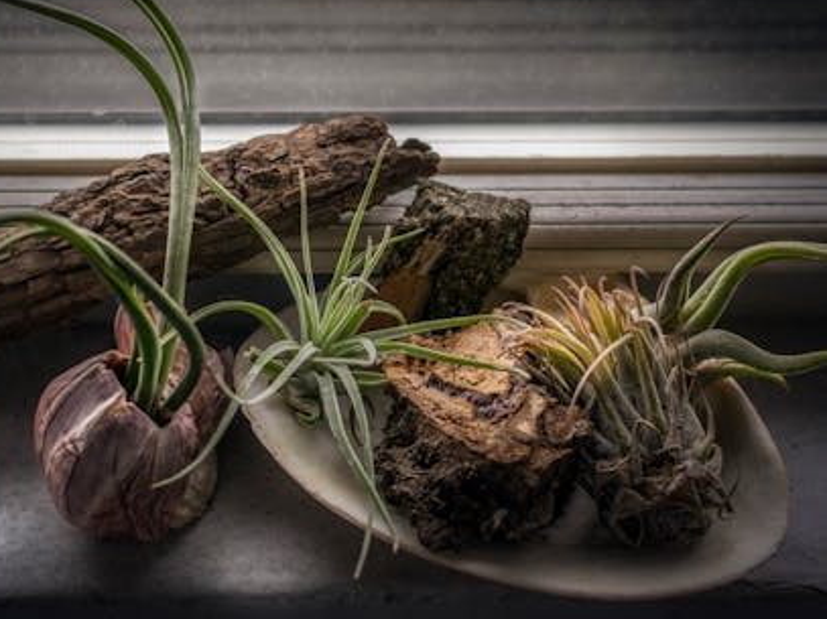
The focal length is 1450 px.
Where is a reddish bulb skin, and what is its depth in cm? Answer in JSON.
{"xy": [124, 449], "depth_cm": 40.1}
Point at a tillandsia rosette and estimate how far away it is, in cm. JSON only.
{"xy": [336, 341], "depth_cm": 43.8}
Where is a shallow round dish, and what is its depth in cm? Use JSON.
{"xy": [578, 526], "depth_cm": 42.0}
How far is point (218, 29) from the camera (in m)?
0.517
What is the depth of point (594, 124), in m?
0.535
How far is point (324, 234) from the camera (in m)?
0.492
